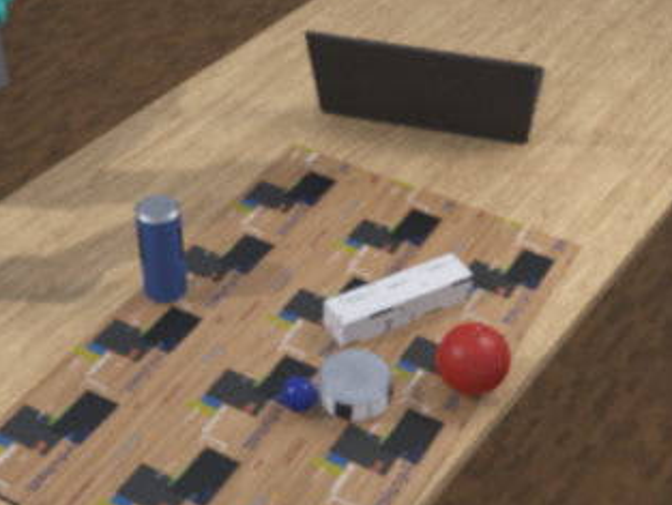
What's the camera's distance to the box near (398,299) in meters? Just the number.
1.38
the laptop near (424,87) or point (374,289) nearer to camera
point (374,289)
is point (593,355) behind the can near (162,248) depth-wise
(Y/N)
Y
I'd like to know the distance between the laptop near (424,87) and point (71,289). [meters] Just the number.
0.56
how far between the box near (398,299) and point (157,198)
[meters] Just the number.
0.31
